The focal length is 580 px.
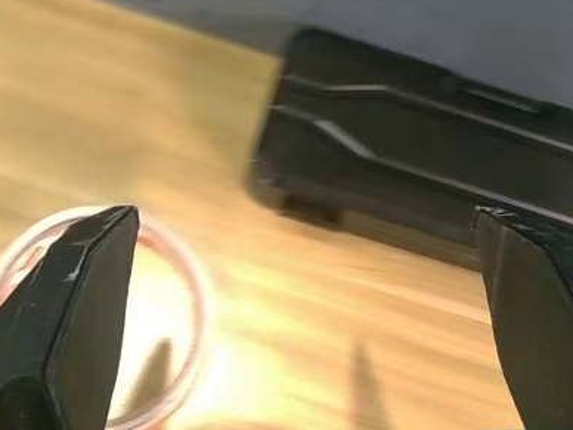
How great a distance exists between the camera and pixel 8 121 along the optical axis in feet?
0.816

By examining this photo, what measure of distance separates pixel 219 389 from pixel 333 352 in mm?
48

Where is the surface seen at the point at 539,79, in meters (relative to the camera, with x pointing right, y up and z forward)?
(0.107, 0.058, 0.250)

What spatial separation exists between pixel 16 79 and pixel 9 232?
7.3 cm

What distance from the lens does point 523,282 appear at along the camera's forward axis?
106mm

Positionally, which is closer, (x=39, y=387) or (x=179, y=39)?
(x=39, y=387)

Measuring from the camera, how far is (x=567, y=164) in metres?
0.252

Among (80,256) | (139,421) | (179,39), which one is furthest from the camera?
(179,39)

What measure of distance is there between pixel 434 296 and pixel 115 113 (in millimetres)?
162

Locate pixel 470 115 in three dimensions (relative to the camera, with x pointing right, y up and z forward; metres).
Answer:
(0.078, 0.043, 0.251)

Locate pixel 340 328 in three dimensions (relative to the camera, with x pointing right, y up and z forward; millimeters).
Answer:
(22, -47, 245)

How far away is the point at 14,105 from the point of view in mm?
251

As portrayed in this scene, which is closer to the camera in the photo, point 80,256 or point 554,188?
point 80,256

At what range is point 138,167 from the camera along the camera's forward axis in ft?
0.828

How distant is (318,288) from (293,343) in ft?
0.083

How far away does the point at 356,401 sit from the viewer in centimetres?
23.7

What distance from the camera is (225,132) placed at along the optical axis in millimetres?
264

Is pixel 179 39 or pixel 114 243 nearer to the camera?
pixel 114 243

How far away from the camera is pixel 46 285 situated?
0.098 m

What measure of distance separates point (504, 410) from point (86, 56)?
0.784 feet

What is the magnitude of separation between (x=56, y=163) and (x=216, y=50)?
0.299 feet

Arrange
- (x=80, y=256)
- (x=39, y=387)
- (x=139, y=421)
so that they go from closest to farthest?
(x=39, y=387) → (x=80, y=256) → (x=139, y=421)

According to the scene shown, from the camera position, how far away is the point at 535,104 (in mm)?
261
